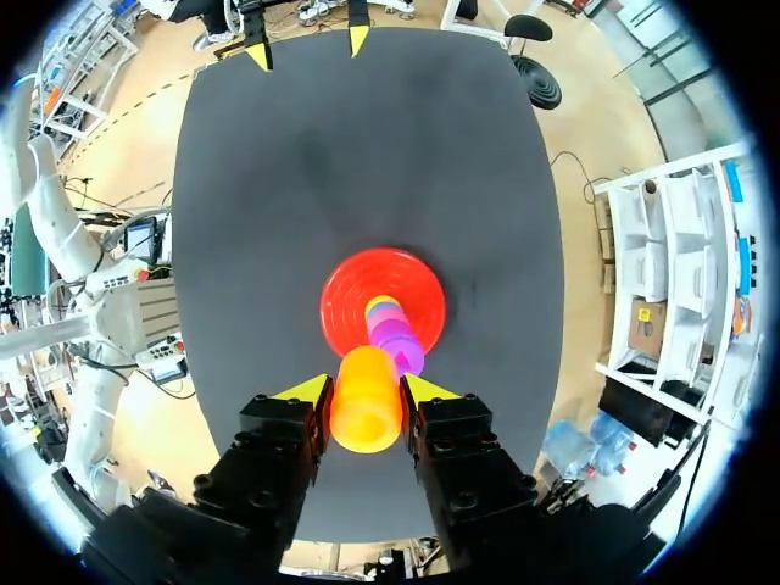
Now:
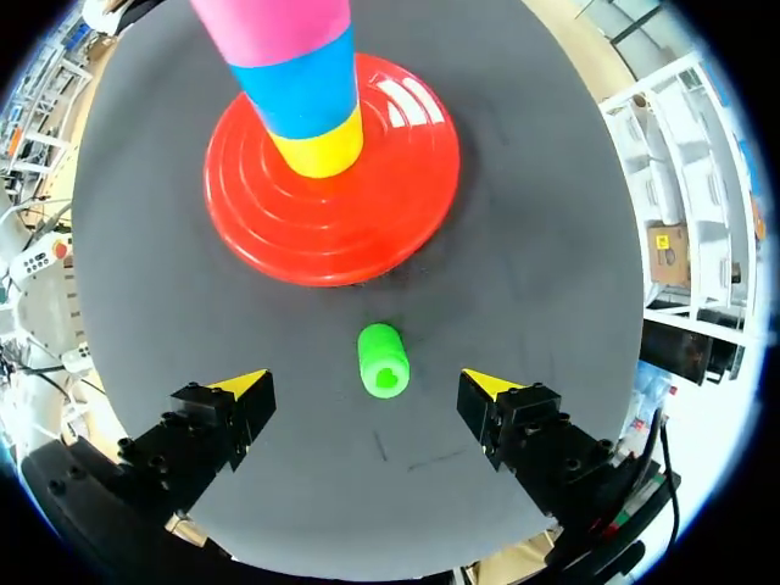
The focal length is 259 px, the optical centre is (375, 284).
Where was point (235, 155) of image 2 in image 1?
[344, 311]
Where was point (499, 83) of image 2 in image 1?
[487, 270]
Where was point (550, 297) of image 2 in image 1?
[478, 387]
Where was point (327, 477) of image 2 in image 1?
[355, 452]
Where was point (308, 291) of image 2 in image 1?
hidden
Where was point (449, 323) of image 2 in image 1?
hidden
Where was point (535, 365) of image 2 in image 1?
hidden
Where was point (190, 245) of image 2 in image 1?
[307, 338]
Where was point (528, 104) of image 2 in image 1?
[501, 284]
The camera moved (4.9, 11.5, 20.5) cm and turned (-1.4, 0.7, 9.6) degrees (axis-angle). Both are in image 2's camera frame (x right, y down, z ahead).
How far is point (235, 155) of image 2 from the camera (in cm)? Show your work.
Same point in image 1: (344, 311)
Lens distortion: too large to triangulate
Depth ≈ 13.0 cm
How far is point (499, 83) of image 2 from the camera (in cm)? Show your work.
Same point in image 1: (487, 270)
Lens distortion: too large to triangulate
Depth ≈ 14.9 cm
